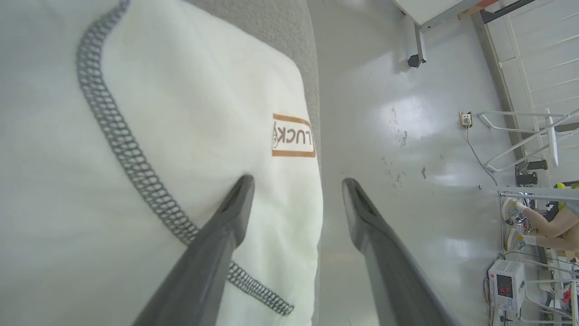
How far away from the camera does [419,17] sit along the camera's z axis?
95.5 cm

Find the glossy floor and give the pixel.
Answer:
[406, 135]

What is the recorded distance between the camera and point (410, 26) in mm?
1040
